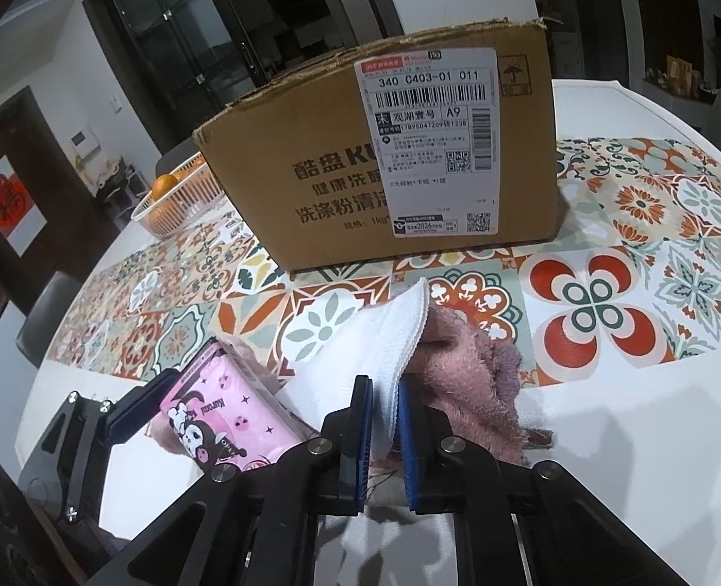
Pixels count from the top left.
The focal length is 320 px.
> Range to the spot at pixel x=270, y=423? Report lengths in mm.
The camera is 124 mm from the spot at pixel x=270, y=423.
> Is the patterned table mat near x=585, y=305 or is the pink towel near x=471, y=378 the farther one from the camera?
My answer is the patterned table mat.
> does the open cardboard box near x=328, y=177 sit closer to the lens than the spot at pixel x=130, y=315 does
Yep.
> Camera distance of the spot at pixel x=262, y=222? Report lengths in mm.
I'd say 232 mm.
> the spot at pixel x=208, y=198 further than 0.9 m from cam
Nope.
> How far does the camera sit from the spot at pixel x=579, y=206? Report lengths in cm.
The spot at pixel x=579, y=206 sits about 20.9 cm away.
